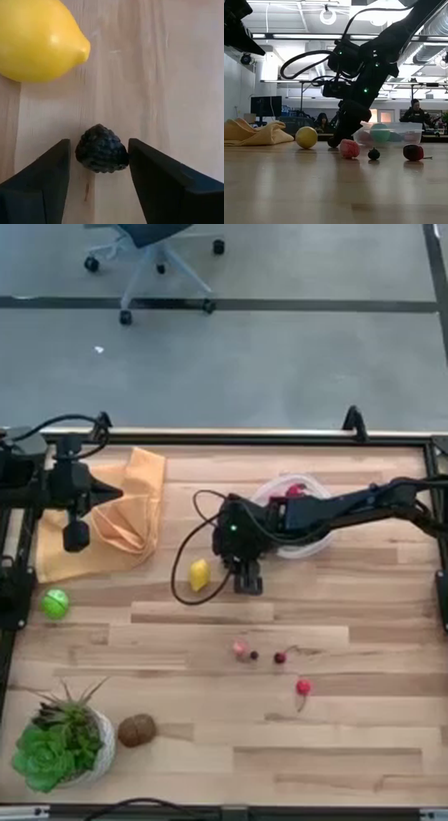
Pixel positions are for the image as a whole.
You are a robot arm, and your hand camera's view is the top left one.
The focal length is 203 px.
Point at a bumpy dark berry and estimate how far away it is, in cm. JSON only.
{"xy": [101, 149], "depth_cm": 9.7}
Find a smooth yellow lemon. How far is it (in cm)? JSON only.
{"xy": [24, 38], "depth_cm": 8.5}
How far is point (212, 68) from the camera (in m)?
0.127
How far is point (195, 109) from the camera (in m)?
0.122
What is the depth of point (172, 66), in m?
0.126
